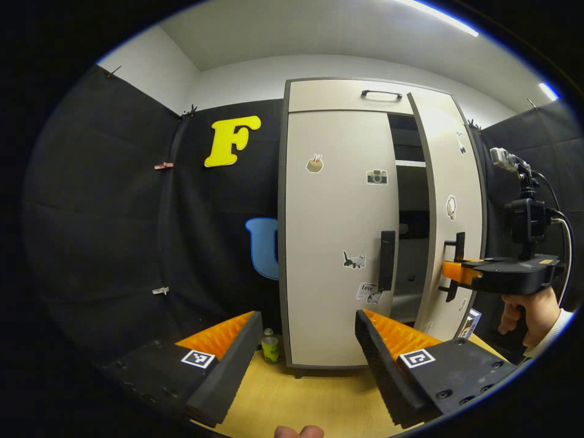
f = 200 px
Q1. Any idea how far the point @ (269,348) is from the beige shoe cabinet @ (338,97)? (in centimeters) A rough figure will do.
A1. 97

Q2. Please compute the straight-line distance between the top drawer handle @ (382,94) and point (389,222). (in centimeters) A rough figure will do.
A2. 40

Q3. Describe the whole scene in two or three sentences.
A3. A tall off-white cabinet with stickers on its doors stands in front of black cloth hung on the walls, with large colored letters to its left. At the right, someone's hand is by a device with an orange-tipped gripper at the handle of the partly open door. Two more orange and black gripper fingers with printed markers reach in from the bottom, above a yellowish surface.

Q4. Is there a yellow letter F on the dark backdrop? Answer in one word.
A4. Yes

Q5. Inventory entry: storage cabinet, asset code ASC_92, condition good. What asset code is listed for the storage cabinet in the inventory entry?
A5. The asset code listed is ASC_92.

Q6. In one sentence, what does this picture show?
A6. A fisheye view from a gripper shows a tall pale cabinet with one door partly open, while a hand-held gripper on the right is at that door's handle.

